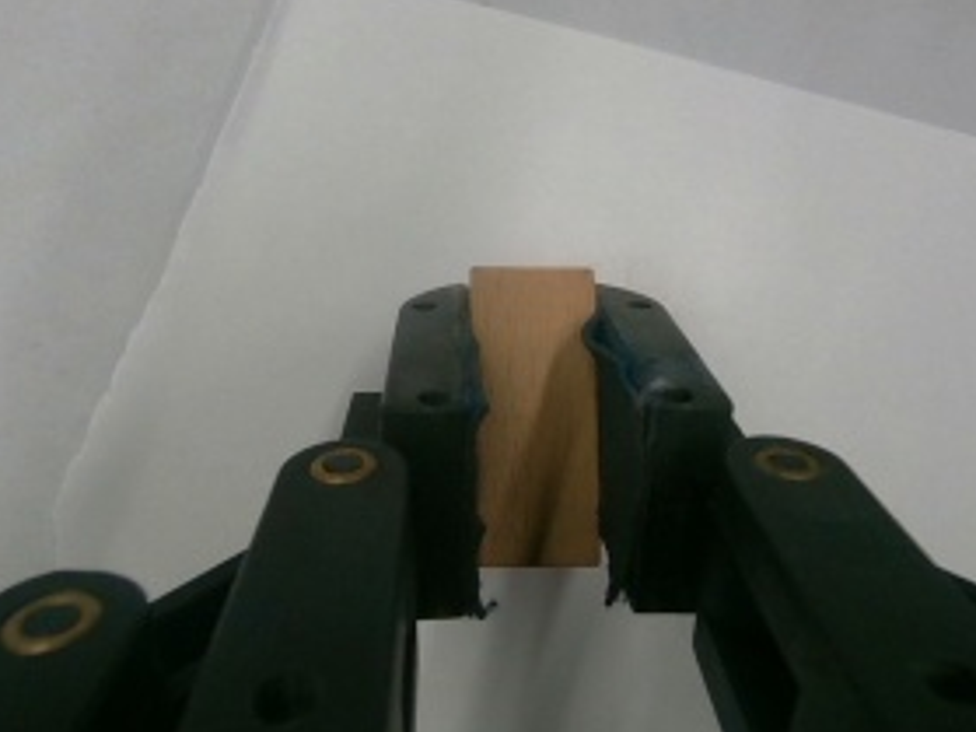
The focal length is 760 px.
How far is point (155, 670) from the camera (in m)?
0.064
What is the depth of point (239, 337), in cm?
11.4
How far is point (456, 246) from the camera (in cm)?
11.6
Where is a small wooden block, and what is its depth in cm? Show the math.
Location: (529, 302)
Opposite edges: (531, 270), (539, 564)
Span in the image = sqrt((539 - 531)^2 + (564 - 270)^2) = 294 px
True span ≈ 3.9 cm
Distance = focal length * true span / span in the image = 760 * 3.9 / 294 = 10.1 cm
